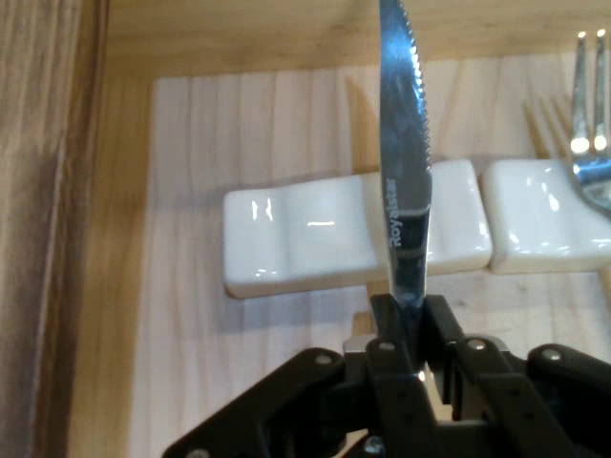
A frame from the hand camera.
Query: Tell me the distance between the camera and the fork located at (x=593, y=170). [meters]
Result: 0.226 meters
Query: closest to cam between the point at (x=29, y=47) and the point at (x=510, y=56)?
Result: the point at (x=29, y=47)
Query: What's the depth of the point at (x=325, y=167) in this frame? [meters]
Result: 0.265 meters
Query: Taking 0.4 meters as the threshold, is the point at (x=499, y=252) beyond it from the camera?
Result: no
